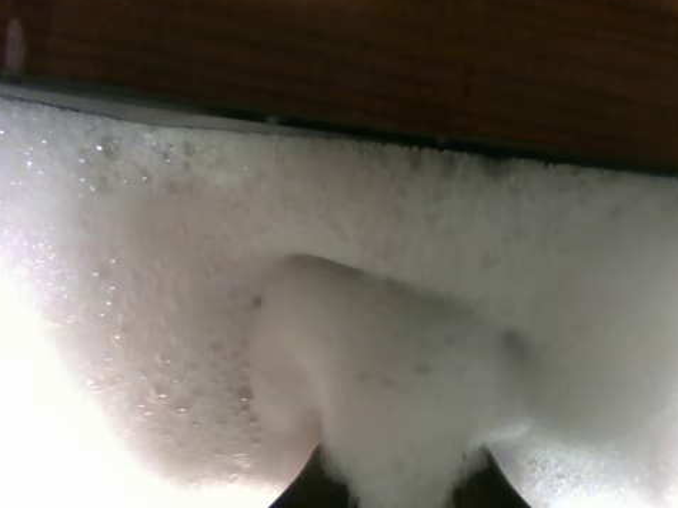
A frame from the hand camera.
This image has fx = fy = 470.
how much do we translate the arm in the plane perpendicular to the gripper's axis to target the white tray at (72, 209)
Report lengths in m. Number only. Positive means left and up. 0.059, 0.042
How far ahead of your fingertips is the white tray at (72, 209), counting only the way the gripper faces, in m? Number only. 0.008
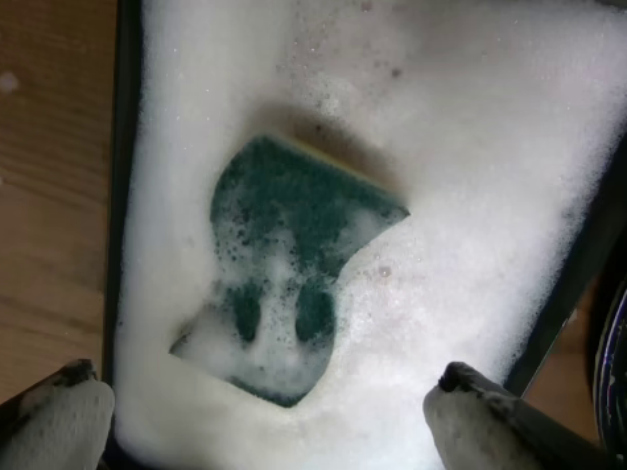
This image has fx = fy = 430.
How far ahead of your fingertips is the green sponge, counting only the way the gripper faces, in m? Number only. 0.092
